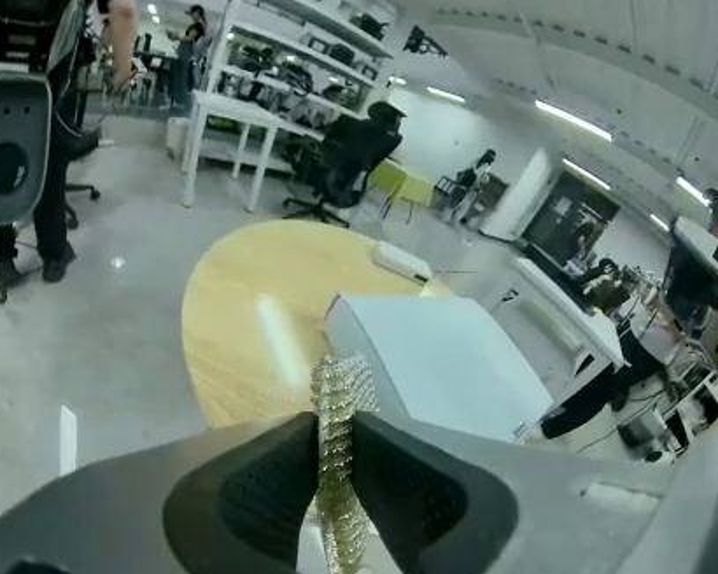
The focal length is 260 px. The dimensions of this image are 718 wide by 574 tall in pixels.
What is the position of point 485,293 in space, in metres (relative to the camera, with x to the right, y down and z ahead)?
(1.575, 0.080, 3.168)

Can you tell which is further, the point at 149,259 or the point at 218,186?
the point at 218,186

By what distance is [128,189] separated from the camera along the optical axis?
1593 mm

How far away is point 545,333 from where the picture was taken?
1.211 metres

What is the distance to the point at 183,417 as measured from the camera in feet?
2.635

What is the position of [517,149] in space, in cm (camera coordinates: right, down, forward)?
(345.6, -292.6, 495.9)

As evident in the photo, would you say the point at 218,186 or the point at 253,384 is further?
the point at 218,186

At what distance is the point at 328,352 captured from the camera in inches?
13.20

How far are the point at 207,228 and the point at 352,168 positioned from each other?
3.862ft

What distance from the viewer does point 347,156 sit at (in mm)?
1895

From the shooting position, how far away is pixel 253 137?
3.197 metres

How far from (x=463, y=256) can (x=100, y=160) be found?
4628 mm

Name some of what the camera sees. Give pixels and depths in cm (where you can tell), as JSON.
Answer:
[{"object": "backpack", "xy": [39, 74]}, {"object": "board", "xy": [445, 361], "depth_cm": 32.8}, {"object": "cloth", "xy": [338, 469]}]

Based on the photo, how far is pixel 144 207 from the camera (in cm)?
153.7

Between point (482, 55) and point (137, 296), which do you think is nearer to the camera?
point (137, 296)

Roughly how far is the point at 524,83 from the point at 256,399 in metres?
5.662

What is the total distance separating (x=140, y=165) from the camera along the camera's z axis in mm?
1930

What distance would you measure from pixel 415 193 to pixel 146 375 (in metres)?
3.441
